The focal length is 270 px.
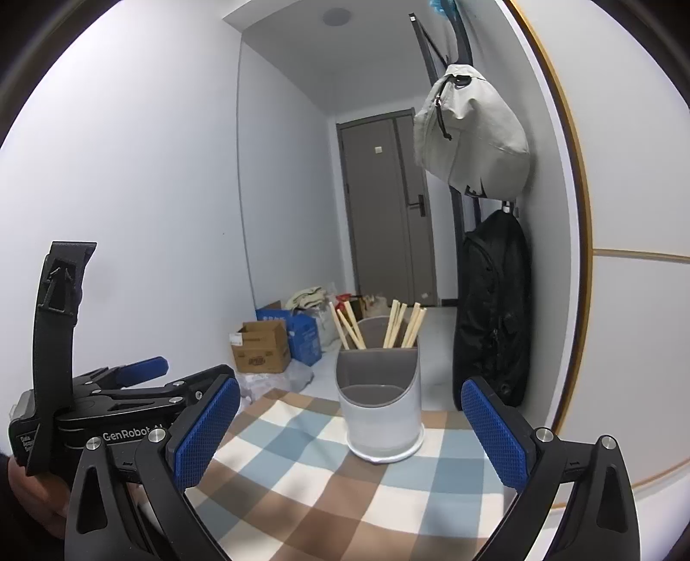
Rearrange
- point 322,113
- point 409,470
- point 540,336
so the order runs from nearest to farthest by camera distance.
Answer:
point 409,470
point 540,336
point 322,113

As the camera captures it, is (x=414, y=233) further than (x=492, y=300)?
Yes

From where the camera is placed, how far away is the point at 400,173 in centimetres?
236.6

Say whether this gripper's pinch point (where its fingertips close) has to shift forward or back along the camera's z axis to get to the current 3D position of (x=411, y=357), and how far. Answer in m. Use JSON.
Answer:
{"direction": "forward", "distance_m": 0.200}

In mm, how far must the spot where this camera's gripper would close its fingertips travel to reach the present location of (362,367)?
231

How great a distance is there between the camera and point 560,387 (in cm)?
29.3

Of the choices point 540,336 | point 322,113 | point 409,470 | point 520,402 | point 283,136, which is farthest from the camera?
point 322,113

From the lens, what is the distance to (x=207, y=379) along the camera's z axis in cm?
14.0

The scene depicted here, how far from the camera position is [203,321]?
114.9 cm

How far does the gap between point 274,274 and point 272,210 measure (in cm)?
43.7

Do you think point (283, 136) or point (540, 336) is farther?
point (283, 136)

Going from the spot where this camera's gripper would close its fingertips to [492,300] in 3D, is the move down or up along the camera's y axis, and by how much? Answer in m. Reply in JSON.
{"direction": "up", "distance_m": 0.034}

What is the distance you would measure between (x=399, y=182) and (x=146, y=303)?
2328 millimetres

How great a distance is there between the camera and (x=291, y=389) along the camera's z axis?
1.23m

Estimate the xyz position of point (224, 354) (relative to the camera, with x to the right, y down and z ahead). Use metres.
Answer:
(-0.666, 0.286, 1.259)

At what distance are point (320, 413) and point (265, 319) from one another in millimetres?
1148

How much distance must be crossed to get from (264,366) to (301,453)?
968 mm

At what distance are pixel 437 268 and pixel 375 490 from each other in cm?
240.8

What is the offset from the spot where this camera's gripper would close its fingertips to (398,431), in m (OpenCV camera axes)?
(0.056, 0.126, 0.169)

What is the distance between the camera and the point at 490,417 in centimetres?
8.0

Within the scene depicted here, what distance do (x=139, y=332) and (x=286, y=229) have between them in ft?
4.13

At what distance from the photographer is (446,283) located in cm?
247.8

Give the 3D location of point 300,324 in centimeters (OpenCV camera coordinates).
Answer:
(-29.5, 14.1, 150.2)

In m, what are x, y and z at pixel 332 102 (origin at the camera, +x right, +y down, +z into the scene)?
(-0.218, -2.212, 2.394)

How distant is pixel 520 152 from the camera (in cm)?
31.6

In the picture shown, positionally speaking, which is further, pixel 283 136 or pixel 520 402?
pixel 283 136

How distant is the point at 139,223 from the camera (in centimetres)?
80.5
